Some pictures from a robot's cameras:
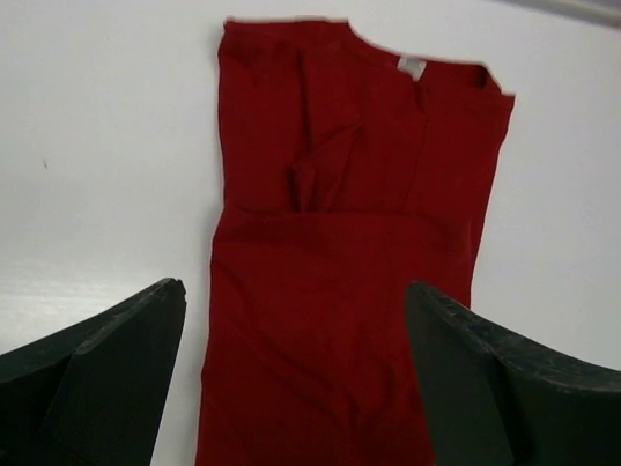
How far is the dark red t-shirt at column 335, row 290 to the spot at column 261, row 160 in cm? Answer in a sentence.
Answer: The spot at column 261, row 160 lies at a distance from the dark red t-shirt at column 335, row 290 of about 12.4 cm.
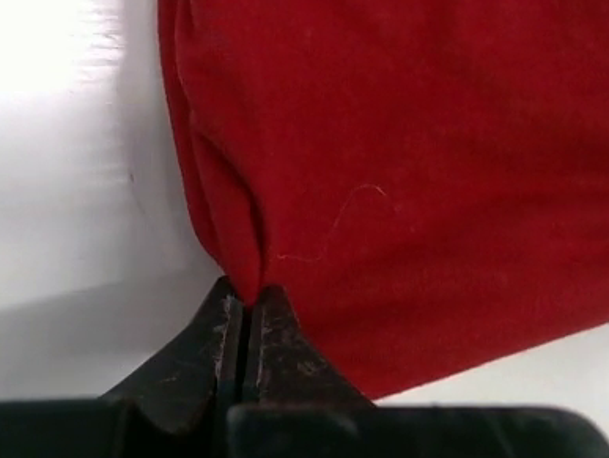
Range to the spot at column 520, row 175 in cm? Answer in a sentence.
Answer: In camera coordinates, the spot at column 520, row 175 has a depth of 19.8 cm.
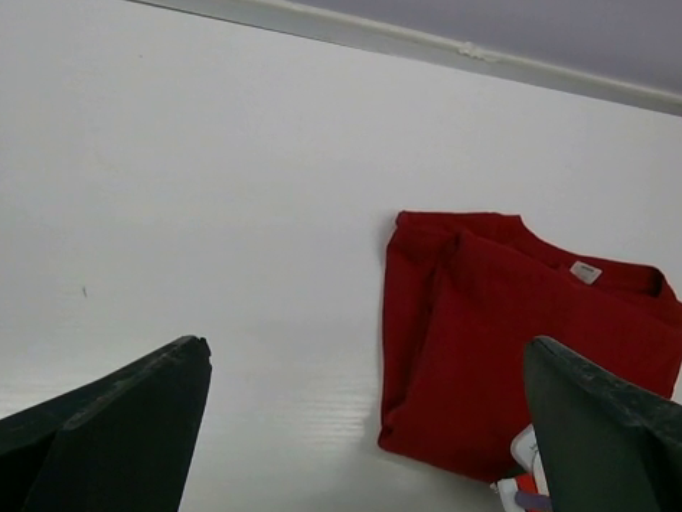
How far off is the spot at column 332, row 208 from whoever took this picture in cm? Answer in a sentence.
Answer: In this image, the depth of the spot at column 332, row 208 is roughly 45.9 cm.
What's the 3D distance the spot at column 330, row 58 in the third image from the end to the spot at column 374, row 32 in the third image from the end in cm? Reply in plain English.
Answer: Straight-line distance, the spot at column 330, row 58 in the third image from the end to the spot at column 374, row 32 in the third image from the end: 6.7 cm.
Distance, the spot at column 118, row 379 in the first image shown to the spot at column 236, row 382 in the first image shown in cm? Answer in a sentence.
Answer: As the crow flies, the spot at column 118, row 379 in the first image shown to the spot at column 236, row 382 in the first image shown is 24.3 cm.
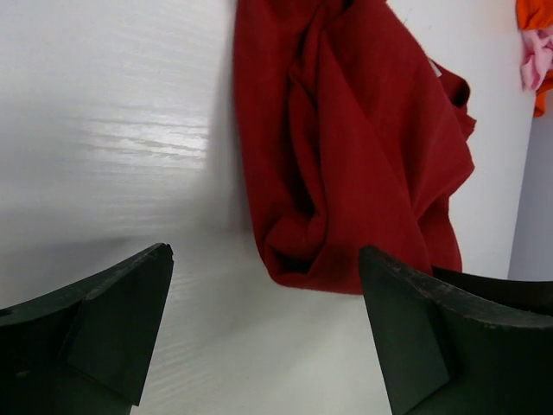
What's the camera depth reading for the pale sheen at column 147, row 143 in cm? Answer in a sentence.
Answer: In camera coordinates, the pale sheen at column 147, row 143 has a depth of 15.8 cm.
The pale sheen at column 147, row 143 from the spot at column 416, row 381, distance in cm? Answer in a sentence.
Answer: The pale sheen at column 147, row 143 and the spot at column 416, row 381 sit about 14.3 cm from each other.
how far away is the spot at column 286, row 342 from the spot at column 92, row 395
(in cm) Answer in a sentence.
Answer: As the crow flies, the spot at column 92, row 395 to the spot at column 286, row 342 is 17.2 cm.
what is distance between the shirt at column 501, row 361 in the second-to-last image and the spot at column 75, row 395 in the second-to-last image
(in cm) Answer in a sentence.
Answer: From the shirt at column 501, row 361 in the second-to-last image to the spot at column 75, row 395 in the second-to-last image it is 37.1 cm.
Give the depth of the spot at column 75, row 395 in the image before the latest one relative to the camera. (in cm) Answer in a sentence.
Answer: From where the picture was taken, the spot at column 75, row 395 in the image before the latest one is about 10.4 cm away.
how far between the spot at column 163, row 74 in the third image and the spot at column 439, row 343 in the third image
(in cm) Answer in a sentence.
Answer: Measured in 3D, the distance from the spot at column 163, row 74 in the third image to the spot at column 439, row 343 in the third image is 29.9 cm.
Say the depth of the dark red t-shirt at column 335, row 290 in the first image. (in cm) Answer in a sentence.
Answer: The estimated depth of the dark red t-shirt at column 335, row 290 in the first image from the camera is 37.0 cm.
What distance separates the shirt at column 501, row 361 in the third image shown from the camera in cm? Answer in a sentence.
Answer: The shirt at column 501, row 361 in the third image shown appears at a camera distance of 42.8 cm.
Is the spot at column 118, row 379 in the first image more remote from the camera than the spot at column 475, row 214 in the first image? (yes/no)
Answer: no
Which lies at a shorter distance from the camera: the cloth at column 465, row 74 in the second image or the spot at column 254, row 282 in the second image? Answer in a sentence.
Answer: Of the cloth at column 465, row 74 in the second image and the spot at column 254, row 282 in the second image, nearest the camera position is the spot at column 254, row 282 in the second image.
